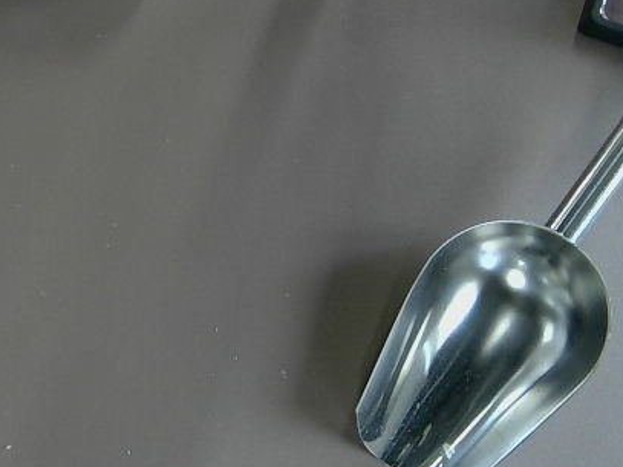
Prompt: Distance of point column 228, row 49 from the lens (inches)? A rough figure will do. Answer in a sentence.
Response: Point column 228, row 49 is at a depth of 16in.

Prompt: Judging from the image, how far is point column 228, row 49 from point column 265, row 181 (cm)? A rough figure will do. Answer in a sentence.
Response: The real-world distance between point column 228, row 49 and point column 265, row 181 is approximately 8cm.

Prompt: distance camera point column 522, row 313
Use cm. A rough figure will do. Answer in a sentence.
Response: Along the camera's viewing axis, point column 522, row 313 is 39cm out.

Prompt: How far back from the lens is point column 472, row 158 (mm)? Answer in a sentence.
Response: Looking through the camera, point column 472, row 158 is about 424mm away.

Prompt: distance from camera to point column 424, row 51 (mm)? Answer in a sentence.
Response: Relative to the camera, point column 424, row 51 sits at a depth of 431mm.

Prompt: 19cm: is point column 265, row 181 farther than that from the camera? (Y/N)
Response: Y

